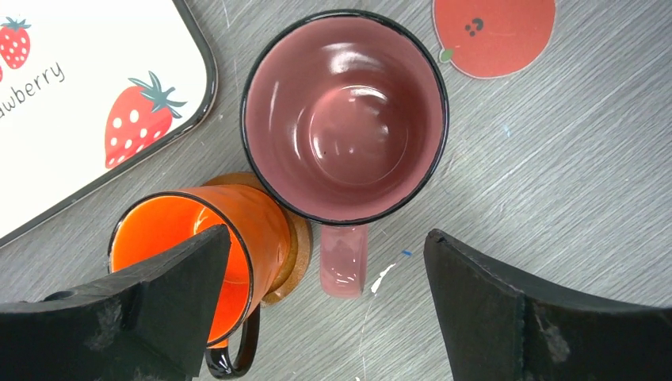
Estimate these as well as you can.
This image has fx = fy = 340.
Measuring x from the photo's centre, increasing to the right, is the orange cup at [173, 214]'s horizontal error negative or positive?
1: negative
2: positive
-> 1: negative
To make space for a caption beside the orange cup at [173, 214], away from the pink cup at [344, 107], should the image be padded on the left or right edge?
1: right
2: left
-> 2: left
